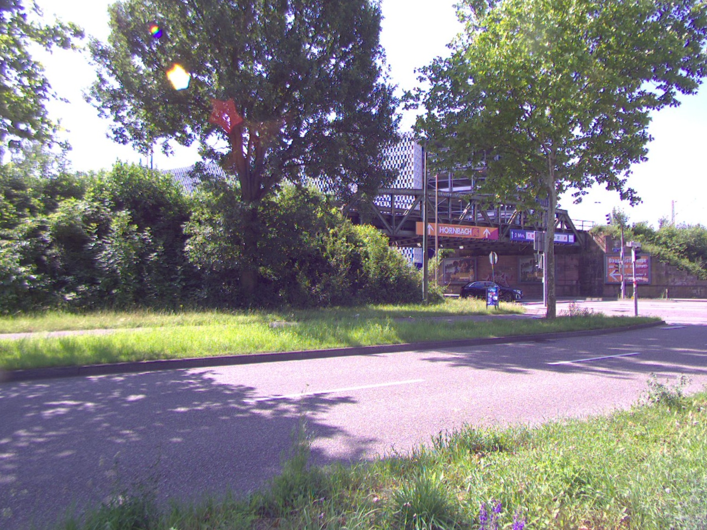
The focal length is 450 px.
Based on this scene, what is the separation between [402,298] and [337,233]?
17.3ft

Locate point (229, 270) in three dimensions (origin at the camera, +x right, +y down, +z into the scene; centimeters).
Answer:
(-614, 25, 2261)

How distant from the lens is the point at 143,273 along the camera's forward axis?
1996 cm

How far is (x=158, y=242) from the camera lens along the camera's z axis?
21.7 m

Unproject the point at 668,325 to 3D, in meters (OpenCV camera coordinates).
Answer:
(11.15, 2.04, 15.89)

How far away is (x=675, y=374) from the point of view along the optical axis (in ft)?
23.4

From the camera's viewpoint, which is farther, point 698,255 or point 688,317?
point 698,255

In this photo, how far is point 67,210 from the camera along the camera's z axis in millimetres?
21123

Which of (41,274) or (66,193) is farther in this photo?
(66,193)

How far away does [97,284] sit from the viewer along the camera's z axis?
737 inches

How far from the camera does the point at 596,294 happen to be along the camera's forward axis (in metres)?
38.2

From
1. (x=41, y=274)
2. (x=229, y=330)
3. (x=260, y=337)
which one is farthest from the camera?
(x=41, y=274)

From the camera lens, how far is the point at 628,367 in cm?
773

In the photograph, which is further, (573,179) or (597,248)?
(597,248)

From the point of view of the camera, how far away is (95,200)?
71.9 feet

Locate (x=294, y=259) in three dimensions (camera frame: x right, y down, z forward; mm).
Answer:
(-3210, -284, 24580)

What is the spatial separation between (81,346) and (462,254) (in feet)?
152

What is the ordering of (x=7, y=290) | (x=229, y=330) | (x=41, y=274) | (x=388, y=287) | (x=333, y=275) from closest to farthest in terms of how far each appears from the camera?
(x=229, y=330) → (x=7, y=290) → (x=41, y=274) → (x=333, y=275) → (x=388, y=287)

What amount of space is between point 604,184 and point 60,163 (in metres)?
26.6

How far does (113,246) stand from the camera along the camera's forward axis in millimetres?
19826

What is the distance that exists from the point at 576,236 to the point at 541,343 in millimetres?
40297

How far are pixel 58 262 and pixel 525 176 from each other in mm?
19621

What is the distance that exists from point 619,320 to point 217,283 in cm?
1637
